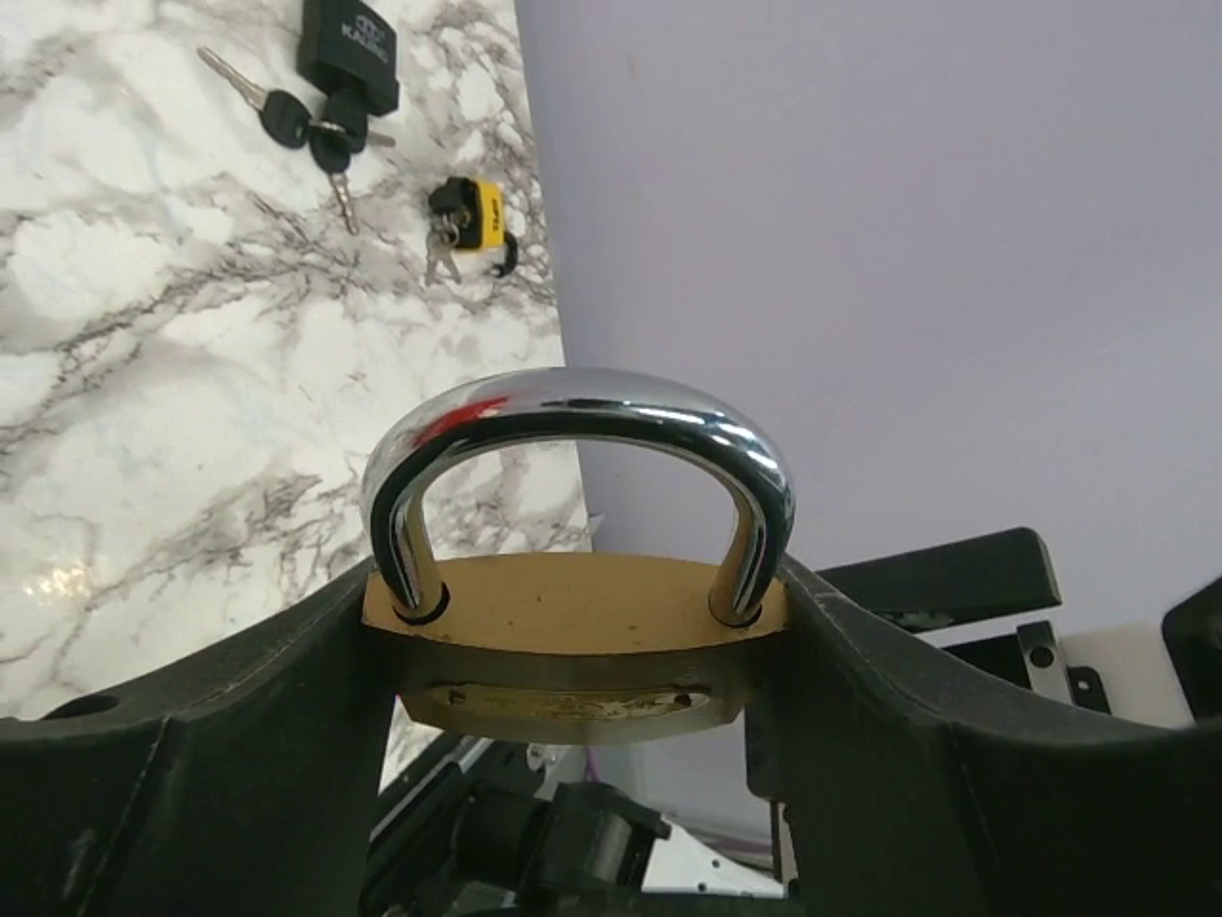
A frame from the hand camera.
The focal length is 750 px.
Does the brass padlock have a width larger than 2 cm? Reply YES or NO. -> YES
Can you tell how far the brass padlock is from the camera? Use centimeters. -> 10.7 cm
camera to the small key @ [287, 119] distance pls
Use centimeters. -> 39.4 cm
